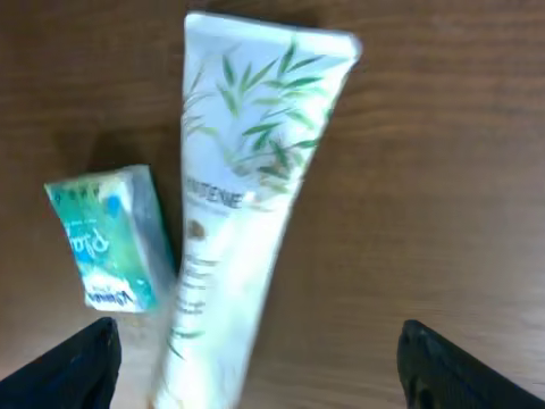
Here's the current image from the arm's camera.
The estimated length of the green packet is 7.1cm.
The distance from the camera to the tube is 13.6cm.
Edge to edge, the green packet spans 4.6cm.
